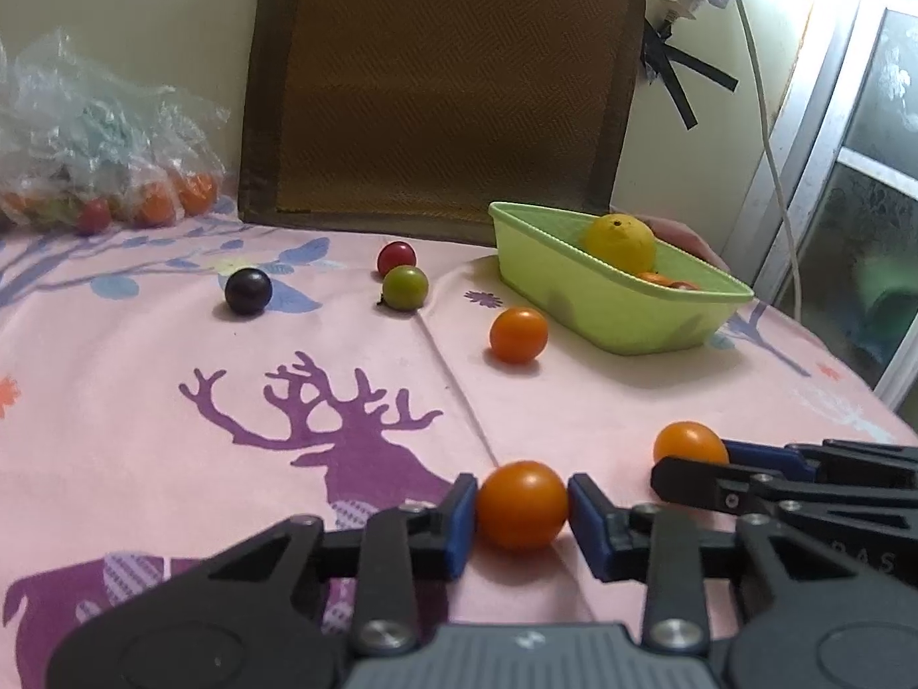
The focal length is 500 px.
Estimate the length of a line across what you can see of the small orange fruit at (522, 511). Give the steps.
Real size: about 2.9 cm
Opposite edges: (522, 460), (522, 553)
Size in the image = 553 - 460 = 93 px
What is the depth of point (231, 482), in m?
0.14
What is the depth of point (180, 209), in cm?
30.2
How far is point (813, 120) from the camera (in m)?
0.56
